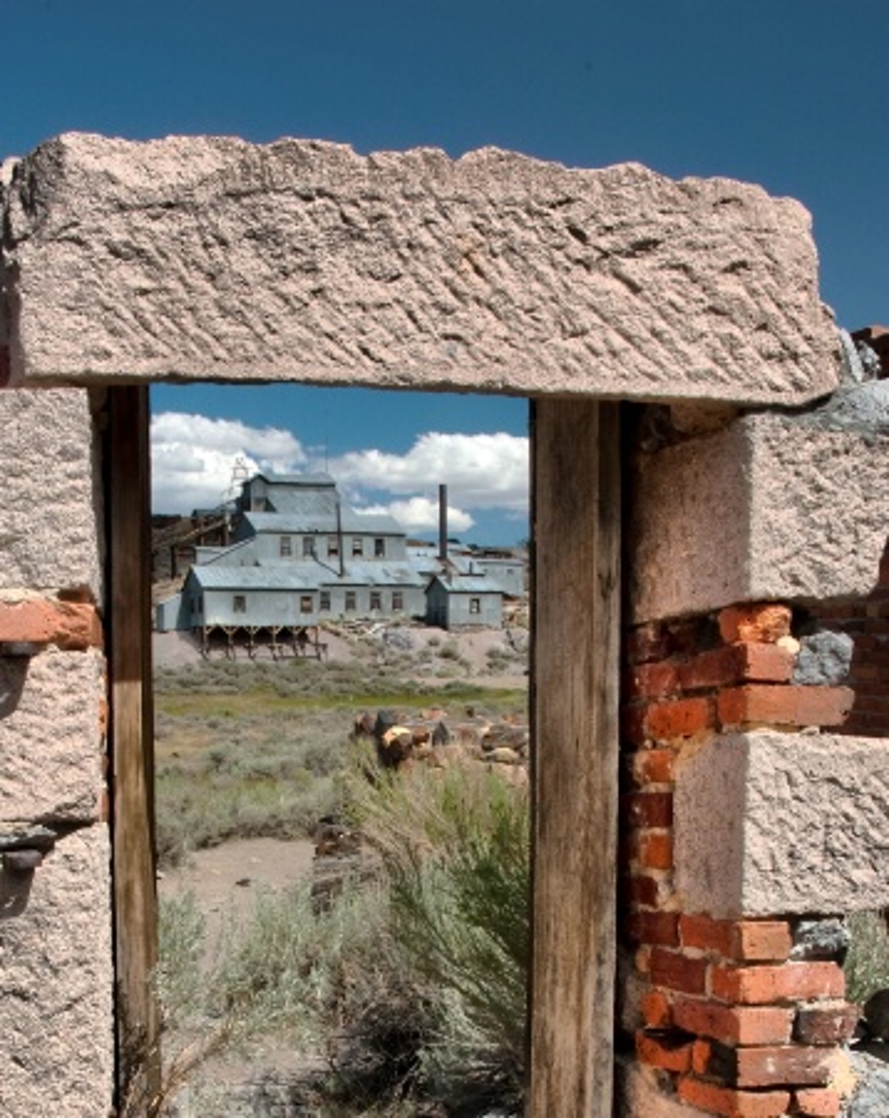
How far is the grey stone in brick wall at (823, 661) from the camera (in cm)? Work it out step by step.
Edges: (795, 657), (852, 657)
Actual size ≈ 12.3 cm
Size in the image = 852 − 795 = 57 px
Focal length ≈ 1190 px
Depth = focal length × actual size ÷ size in the image = 1190 × 12.3 ÷ 57 = 256.8 cm
